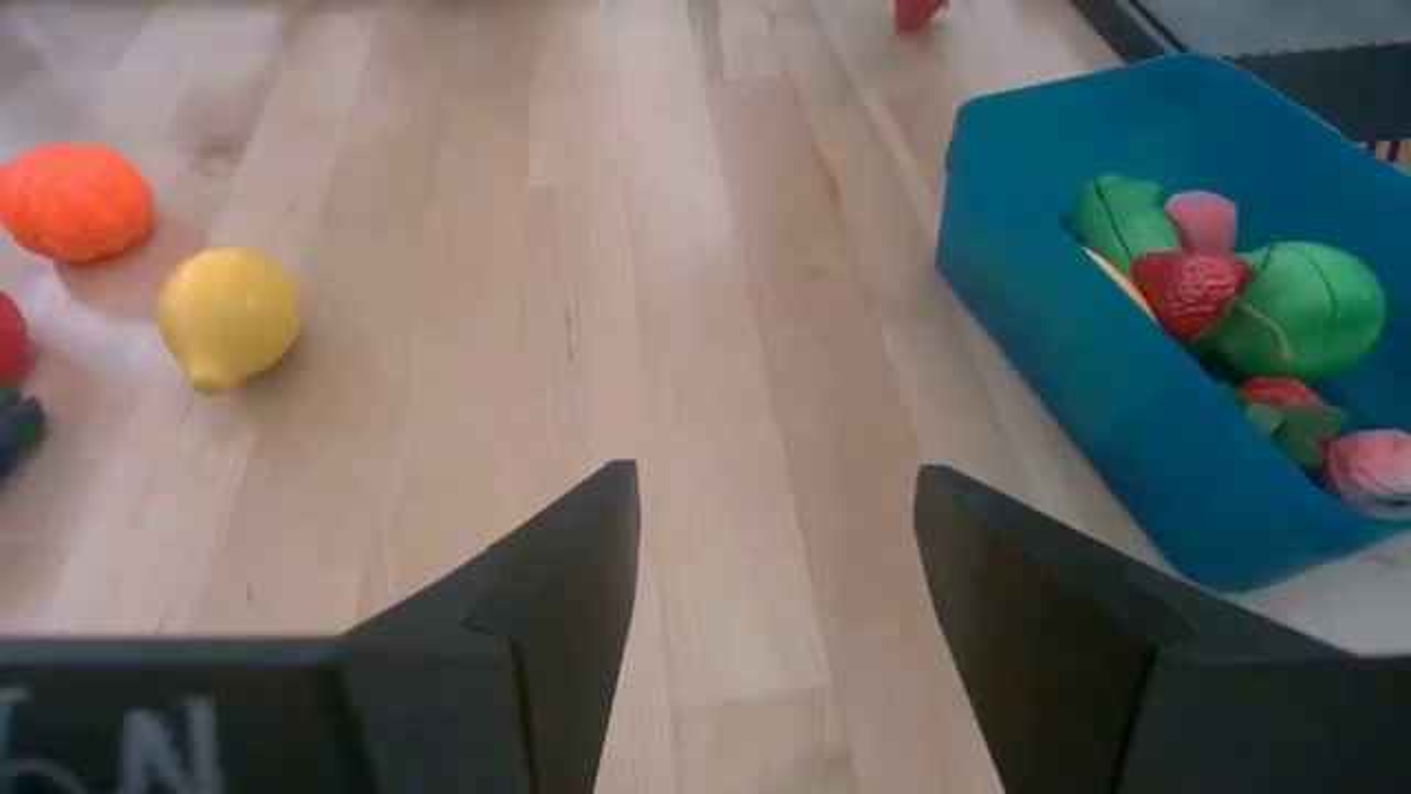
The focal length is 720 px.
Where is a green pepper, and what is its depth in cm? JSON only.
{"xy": [1301, 305], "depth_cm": 23.4}
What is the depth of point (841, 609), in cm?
22.0
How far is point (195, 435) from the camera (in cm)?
25.8
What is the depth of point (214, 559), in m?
0.23
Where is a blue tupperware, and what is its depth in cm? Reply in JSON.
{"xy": [1103, 331], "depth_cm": 22.2}
